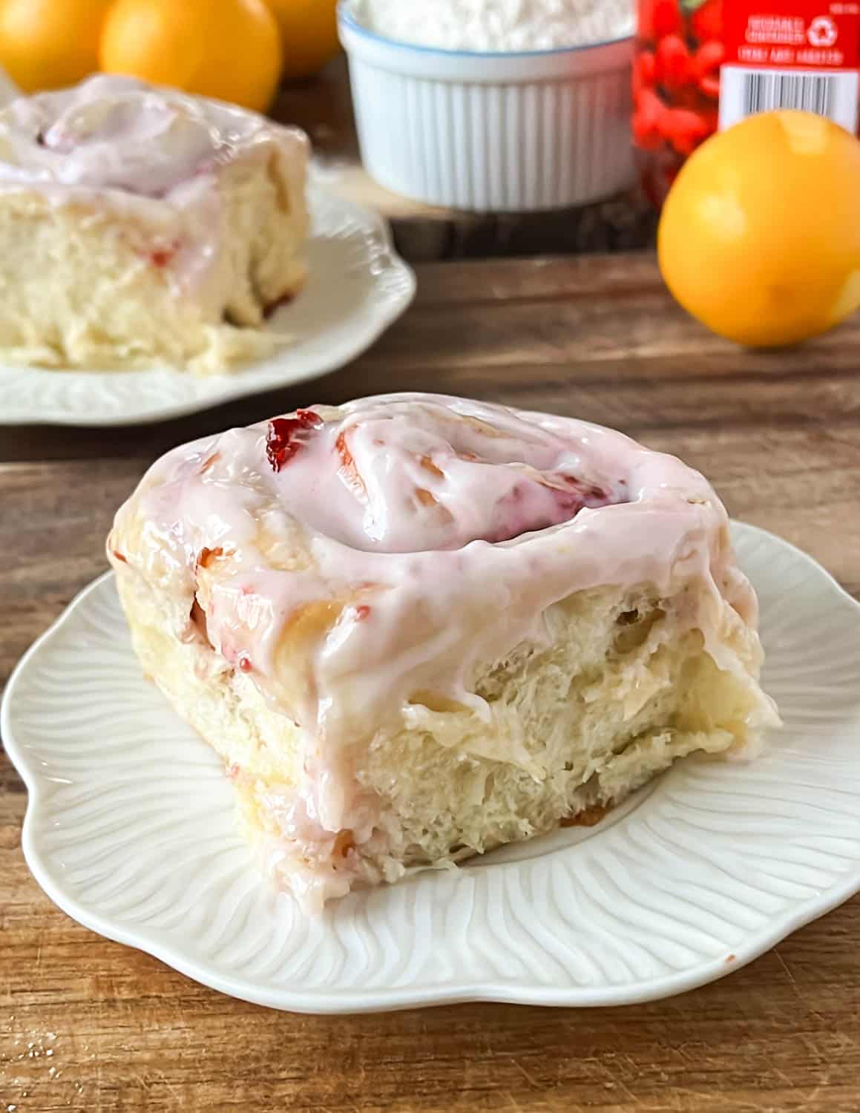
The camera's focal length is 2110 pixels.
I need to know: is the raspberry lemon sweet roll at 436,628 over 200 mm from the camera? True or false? true
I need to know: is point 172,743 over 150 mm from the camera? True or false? true
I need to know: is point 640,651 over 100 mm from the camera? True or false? true
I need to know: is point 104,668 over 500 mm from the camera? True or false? false
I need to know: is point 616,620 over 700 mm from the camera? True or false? false
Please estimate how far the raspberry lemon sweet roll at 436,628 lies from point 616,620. Roughly 3.7 cm.
